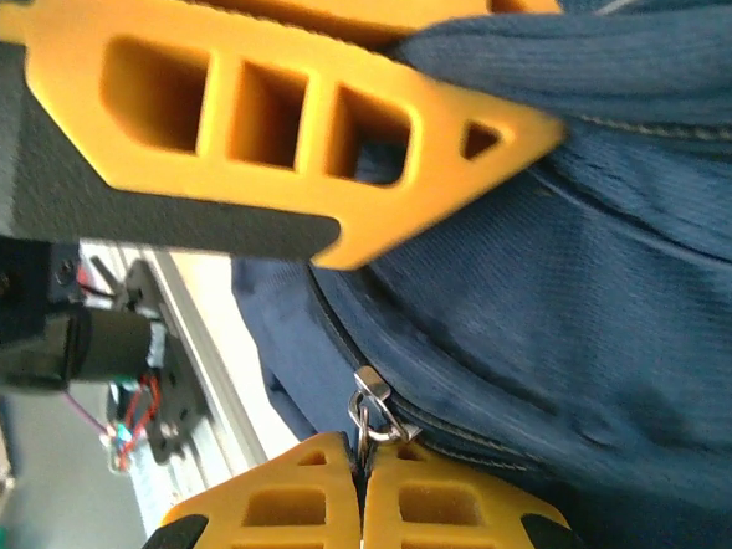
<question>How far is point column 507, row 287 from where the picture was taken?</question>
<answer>6.9 centimeters</answer>
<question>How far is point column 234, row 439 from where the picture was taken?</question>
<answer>33.8 centimeters</answer>
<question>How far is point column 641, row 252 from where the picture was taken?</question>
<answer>5.9 centimeters</answer>
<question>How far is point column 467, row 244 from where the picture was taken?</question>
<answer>7.2 centimeters</answer>
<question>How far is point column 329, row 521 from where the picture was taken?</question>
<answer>6.2 centimeters</answer>
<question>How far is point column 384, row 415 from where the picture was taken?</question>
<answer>8.6 centimeters</answer>
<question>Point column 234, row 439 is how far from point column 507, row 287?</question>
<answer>31.3 centimeters</answer>
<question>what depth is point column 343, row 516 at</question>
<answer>6.3 centimeters</answer>
